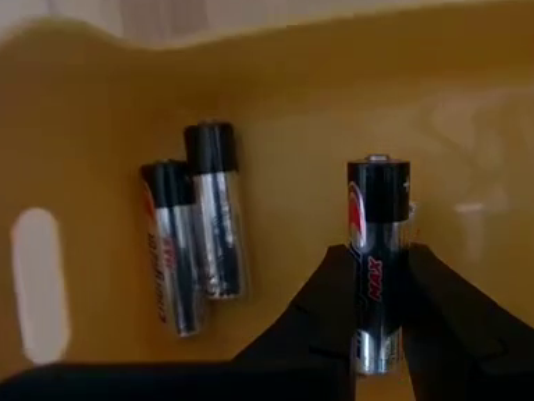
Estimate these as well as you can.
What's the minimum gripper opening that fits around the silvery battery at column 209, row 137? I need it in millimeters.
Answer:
11 millimetres
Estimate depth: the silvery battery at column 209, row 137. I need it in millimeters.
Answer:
126 millimetres
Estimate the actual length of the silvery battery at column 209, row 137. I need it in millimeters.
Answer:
49 millimetres
